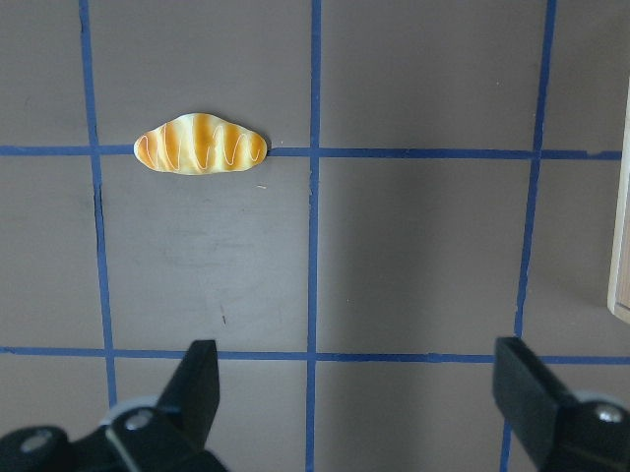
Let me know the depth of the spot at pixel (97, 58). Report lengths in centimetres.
47.2 centimetres

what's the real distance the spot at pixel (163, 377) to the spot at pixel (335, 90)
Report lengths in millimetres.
371 millimetres

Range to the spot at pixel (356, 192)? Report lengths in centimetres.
48.9 centimetres

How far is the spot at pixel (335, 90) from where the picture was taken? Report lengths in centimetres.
47.3 centimetres

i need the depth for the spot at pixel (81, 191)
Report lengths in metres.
0.493 metres

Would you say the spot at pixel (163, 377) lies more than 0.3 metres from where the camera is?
yes

